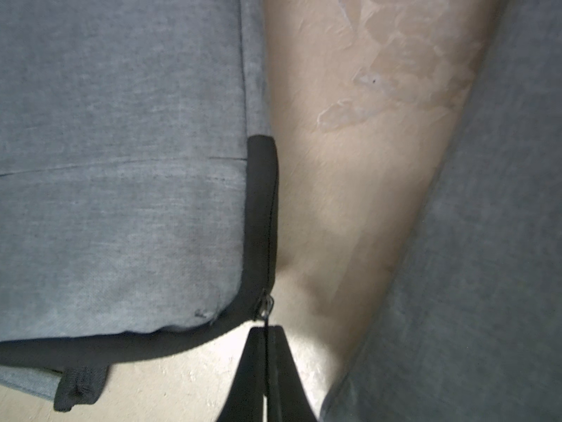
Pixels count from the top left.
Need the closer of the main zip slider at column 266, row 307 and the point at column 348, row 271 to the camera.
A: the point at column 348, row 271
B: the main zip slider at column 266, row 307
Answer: B
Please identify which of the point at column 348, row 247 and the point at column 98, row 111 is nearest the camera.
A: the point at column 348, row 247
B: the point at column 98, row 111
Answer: B
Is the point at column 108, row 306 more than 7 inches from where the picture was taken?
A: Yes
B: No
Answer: B
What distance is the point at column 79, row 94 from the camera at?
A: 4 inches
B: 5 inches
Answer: A
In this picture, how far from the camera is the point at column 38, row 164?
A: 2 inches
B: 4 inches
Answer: B
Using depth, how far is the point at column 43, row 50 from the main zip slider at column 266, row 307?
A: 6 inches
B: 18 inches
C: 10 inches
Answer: A
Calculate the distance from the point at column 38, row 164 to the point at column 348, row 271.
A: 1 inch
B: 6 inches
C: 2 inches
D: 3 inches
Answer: B
